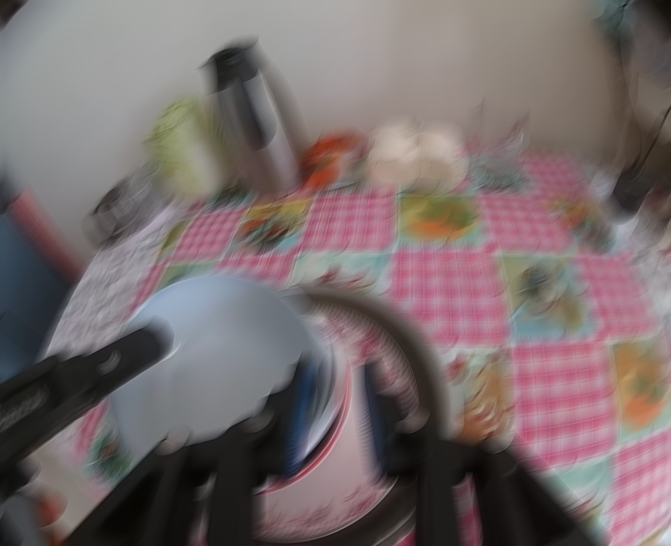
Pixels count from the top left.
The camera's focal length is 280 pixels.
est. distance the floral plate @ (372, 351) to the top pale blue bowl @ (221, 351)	4.5 inches
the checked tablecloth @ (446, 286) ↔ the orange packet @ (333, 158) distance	10.7 inches
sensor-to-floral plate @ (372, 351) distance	8.1 inches
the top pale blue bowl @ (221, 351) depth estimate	5.2 inches
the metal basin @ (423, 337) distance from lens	7.6 inches
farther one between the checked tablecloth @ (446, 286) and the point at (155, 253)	the point at (155, 253)
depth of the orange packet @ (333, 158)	16.8 inches
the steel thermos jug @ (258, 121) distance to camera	12.9 inches
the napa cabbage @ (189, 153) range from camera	16.7 inches
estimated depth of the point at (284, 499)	5.9 inches
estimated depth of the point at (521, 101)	15.9 inches
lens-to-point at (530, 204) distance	13.2 inches
